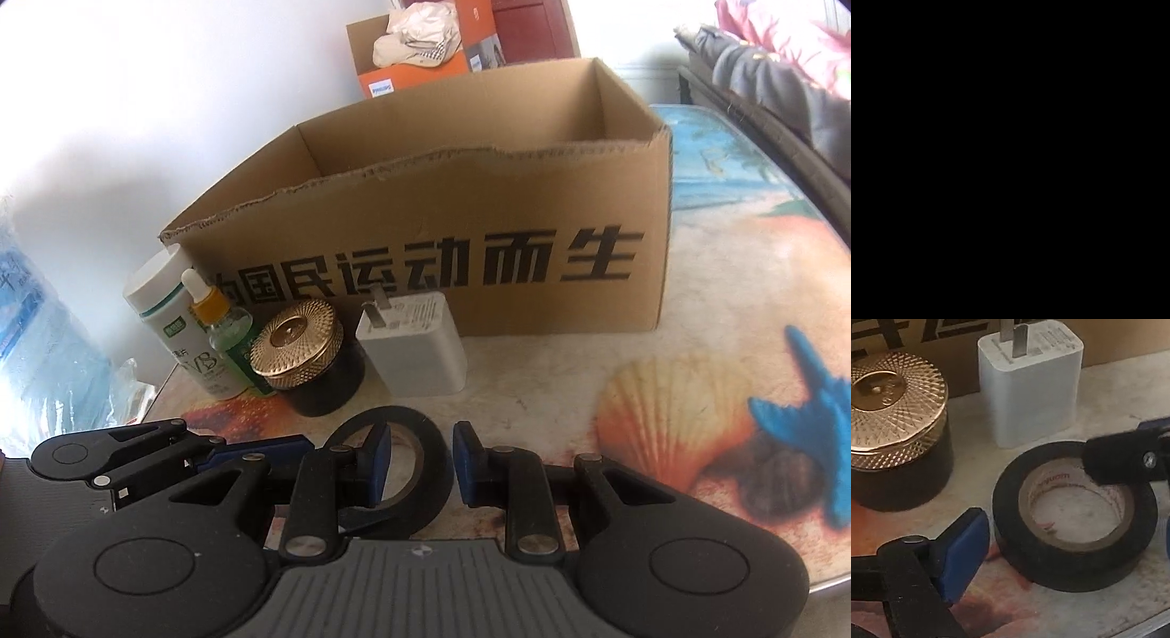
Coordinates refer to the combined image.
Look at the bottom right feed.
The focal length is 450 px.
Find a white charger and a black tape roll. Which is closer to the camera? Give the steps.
White charger: pixel (1031, 389), depth ≈ 18.8 cm
Black tape roll: pixel (1076, 558), depth ≈ 15.0 cm
Depths: 15.0 < 18.8
Closer: black tape roll
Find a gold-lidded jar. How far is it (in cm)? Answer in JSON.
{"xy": [885, 427], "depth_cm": 15.0}
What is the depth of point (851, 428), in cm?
14.7
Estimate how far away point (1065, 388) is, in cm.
19.9
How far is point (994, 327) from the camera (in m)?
0.206
